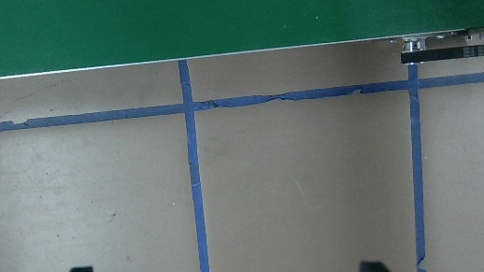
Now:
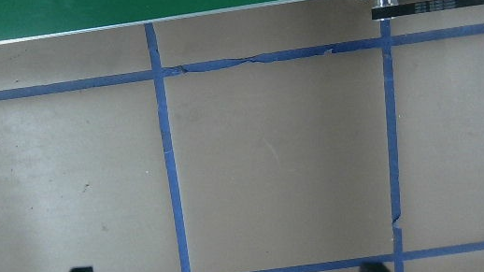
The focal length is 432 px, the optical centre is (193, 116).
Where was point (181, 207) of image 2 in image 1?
[206, 241]
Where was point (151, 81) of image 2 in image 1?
[182, 115]
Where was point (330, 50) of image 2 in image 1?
[358, 91]
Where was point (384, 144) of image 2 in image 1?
[410, 185]
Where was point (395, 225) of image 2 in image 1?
[419, 266]
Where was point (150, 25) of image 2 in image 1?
[184, 61]
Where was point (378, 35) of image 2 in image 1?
[406, 77]
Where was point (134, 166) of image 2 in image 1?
[161, 198]
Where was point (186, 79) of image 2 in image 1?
[216, 114]
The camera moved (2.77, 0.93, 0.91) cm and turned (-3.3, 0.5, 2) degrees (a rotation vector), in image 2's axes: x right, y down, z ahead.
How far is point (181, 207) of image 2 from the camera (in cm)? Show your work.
In image 1: (206, 241)
Lens distortion: small
With the camera's turn undone = (206, 241) rotated by (3.3, -0.5, -2) degrees = (206, 214)
Parallax in x = 206 - 181 = 25 px
Pixels from centre = 206 - 193 = 13 px
Depth = (focal length * move right - pixels from centre * move ahead) / parallax = (432 * 2.77 - 13 * 0.91) / 25 = (1196.64 - 11.83) / 25 = 1184.81 / 25 = 47.4 cm
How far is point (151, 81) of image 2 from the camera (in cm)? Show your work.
In image 1: (182, 115)
Lens distortion: small
With the camera's turn undone = (182, 115) rotated by (3.3, -0.5, -2) degrees = (178, 91)
Parallax in x = 178 - 151 = 27 px
Pixels from centre = 178 - 193 = -15 px
Depth = (focal length * move right - pixels from centre * move ahead) / parallax = (432 * 2.77 - (-15) * 0.91) / 27 = (1196.64 - (-13.65)) / 27 = 1210.29 / 27 = 44.8 cm
